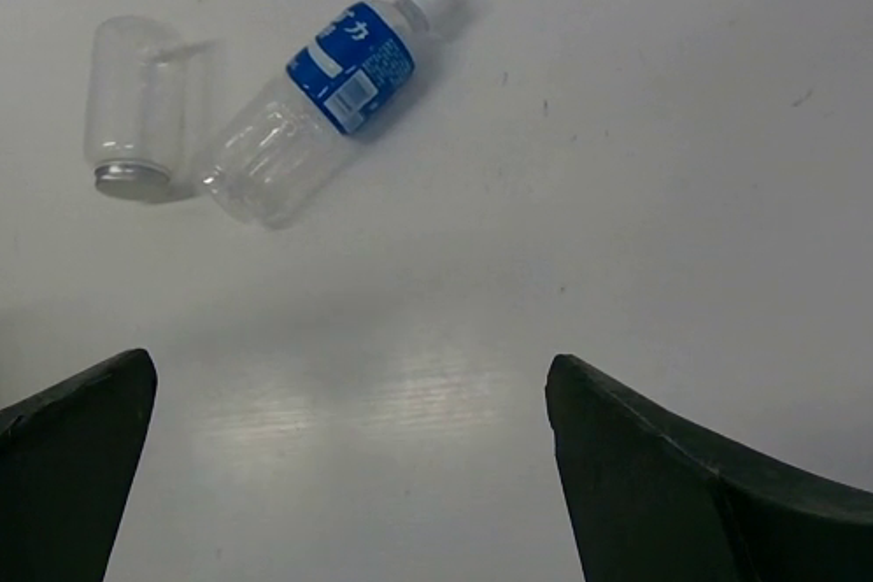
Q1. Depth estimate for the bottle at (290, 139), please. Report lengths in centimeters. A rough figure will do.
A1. 51cm.

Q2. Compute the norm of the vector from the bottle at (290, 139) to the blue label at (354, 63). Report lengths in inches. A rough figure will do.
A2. 4in.

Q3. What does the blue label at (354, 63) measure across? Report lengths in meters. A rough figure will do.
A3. 0.07m.

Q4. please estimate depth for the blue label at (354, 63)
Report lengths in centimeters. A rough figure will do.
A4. 43cm.

